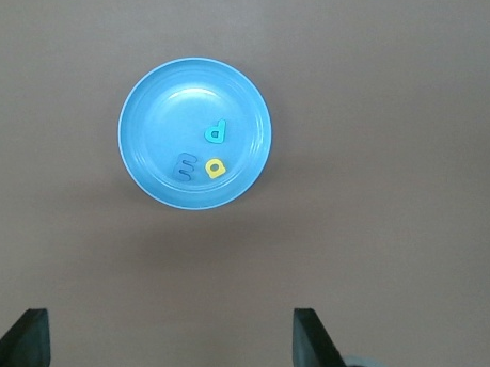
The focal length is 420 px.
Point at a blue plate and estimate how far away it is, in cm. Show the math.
Position in the image: (173, 102)
Endpoints: (117, 133), (271, 133)
Size in pixels = 271 - 117 = 154 px
True size ≈ 19.9 cm
Distance from the camera = focal length × true size / size in pixels = 420 × 19.9 / 154 = 54.3 cm
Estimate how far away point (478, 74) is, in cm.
54.7
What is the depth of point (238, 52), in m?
0.542
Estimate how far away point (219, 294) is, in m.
0.599
